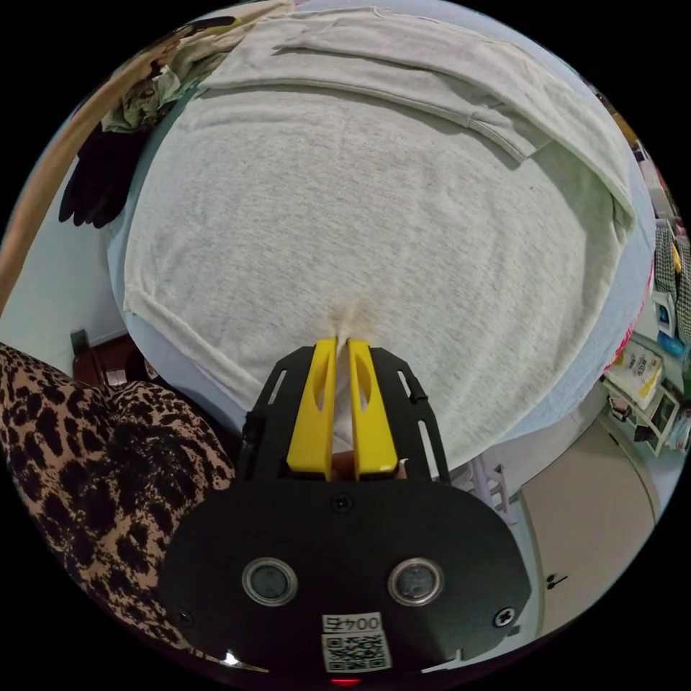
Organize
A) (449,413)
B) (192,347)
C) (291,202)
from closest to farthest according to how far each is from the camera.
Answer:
(291,202) < (449,413) < (192,347)

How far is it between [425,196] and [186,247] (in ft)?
1.015

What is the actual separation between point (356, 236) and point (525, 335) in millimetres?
197

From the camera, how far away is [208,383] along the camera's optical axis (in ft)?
0.967

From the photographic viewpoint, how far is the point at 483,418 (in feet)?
0.636

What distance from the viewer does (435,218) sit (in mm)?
147

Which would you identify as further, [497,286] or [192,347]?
[192,347]

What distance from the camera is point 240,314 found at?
223 mm

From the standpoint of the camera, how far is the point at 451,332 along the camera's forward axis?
6.96 inches

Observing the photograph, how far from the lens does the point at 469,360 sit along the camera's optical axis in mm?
180

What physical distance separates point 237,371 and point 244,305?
0.304 ft

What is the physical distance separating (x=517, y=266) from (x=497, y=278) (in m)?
0.027

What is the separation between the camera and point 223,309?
0.743ft

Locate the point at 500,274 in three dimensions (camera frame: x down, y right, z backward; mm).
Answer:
(-70, 146, -147)

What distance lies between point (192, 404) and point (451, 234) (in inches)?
19.59

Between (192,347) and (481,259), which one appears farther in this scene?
(192,347)

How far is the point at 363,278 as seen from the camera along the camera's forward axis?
18.1 centimetres

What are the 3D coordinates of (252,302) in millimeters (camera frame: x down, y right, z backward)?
(-54, -108, -215)

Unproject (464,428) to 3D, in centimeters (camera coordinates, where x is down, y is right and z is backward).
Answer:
(9.4, 14.2, -20.3)

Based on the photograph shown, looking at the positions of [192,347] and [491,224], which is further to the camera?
[192,347]

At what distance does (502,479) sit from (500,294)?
6.255ft

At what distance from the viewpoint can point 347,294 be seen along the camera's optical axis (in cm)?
18.9

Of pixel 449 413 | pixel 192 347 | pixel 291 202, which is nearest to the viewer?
pixel 291 202
